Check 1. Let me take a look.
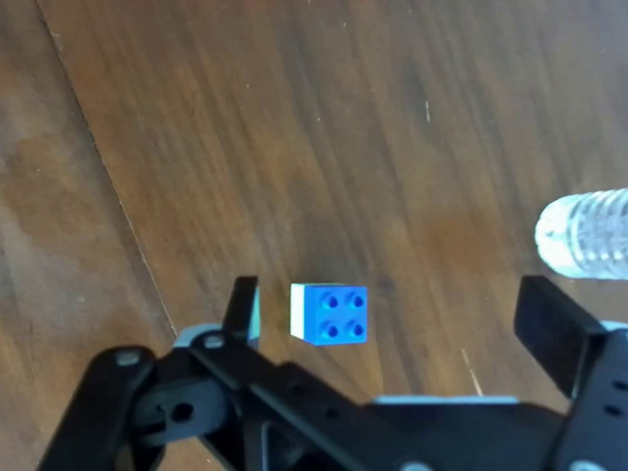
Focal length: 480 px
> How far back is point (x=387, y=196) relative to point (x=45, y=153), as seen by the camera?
Relative to point (x=45, y=153), point (x=387, y=196) is further back by 77 millimeters.
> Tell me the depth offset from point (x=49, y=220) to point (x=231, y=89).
The distance from the camera to point (x=231, y=89) exceeds that to point (x=49, y=220) by 41 millimeters.
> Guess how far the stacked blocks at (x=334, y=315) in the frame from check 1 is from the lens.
Along the camera's viewing axis, the stacked blocks at (x=334, y=315) in the frame from check 1 is 263 millimeters out.
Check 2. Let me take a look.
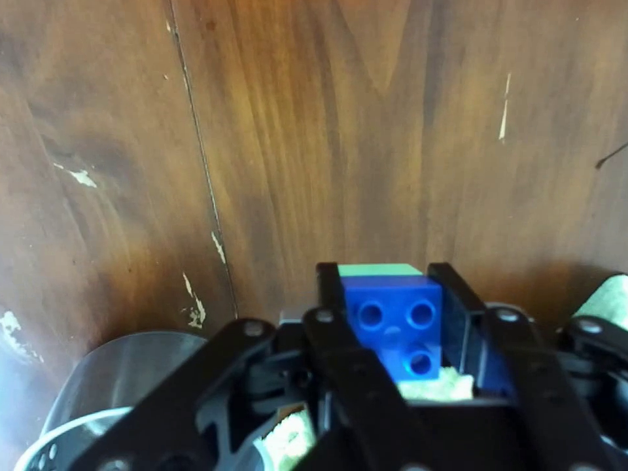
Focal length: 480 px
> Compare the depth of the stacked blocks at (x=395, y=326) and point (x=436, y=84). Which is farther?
Comparing how far the stacked blocks at (x=395, y=326) and point (x=436, y=84) are from the camera, the farther is point (x=436, y=84).
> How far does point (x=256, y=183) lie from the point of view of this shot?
From the viewpoint of this photo, point (x=256, y=183) is 287 millimeters away.
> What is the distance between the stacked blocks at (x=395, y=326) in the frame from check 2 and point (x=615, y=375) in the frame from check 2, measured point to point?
distance from the stacked blocks at (x=395, y=326) in the frame from check 2 to point (x=615, y=375) in the frame from check 2 is roughly 56 millimeters
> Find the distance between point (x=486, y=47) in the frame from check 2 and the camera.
Point (x=486, y=47) in the frame from check 2 appears at a camera distance of 268 millimeters.
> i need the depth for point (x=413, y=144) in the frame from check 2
From the lens, point (x=413, y=144) in the frame from check 2 is about 291 millimeters away.
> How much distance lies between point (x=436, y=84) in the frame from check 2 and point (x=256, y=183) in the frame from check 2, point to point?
The direct distance between point (x=436, y=84) in the frame from check 2 and point (x=256, y=183) in the frame from check 2 works out to 118 millimeters.
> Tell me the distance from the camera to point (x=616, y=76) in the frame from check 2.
The camera depth at point (x=616, y=76) in the frame from check 2 is 289 millimeters.
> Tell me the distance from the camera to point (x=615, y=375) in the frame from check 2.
Relative to the camera, point (x=615, y=375) in the frame from check 2 sits at a depth of 111 millimeters.
